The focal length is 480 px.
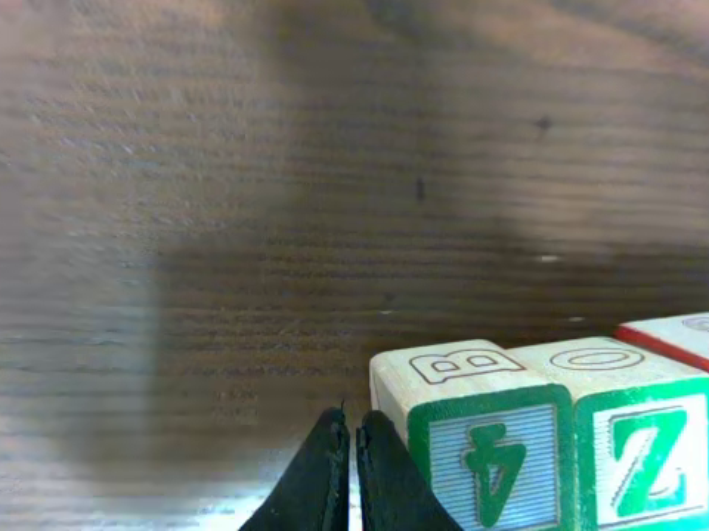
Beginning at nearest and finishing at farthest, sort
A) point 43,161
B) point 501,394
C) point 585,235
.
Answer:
point 501,394 → point 43,161 → point 585,235

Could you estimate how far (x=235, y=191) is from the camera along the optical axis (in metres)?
0.112

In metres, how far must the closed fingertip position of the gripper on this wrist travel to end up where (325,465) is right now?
0.026

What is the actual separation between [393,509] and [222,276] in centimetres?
6.9

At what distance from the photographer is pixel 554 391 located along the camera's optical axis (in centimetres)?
8.2

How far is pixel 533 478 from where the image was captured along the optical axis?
81 millimetres

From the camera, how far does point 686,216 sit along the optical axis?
0.132 metres

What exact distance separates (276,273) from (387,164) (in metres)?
0.038

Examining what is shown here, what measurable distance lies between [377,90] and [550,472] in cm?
9.1

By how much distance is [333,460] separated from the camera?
0.237ft

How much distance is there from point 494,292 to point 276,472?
6.9cm

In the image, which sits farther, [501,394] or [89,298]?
[89,298]

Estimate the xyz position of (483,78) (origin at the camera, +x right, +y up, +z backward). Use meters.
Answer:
(0.033, 0.048, -0.123)

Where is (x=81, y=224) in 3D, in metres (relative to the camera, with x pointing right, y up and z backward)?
(-0.061, 0.009, -0.107)

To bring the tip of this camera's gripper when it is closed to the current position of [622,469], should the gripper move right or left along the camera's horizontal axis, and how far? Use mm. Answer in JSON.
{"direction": "right", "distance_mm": 48}

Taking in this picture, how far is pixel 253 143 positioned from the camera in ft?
0.371

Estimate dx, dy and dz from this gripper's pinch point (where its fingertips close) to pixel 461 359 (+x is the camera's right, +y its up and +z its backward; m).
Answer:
(0.022, 0.015, -0.002)

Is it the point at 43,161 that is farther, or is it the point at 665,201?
the point at 665,201

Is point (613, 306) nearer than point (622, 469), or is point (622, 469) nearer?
point (622, 469)

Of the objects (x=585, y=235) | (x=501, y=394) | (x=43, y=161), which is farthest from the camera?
(x=585, y=235)

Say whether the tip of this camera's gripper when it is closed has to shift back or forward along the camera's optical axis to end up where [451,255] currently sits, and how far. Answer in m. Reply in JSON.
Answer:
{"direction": "forward", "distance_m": 0.025}

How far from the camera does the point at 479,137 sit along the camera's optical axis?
12.2 cm

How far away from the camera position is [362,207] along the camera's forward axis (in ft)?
0.384

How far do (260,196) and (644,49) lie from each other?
0.369 feet

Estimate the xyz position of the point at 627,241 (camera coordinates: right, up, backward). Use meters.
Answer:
(0.074, 0.007, -0.129)

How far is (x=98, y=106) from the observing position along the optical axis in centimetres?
10.8

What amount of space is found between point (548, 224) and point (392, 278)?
4.4cm
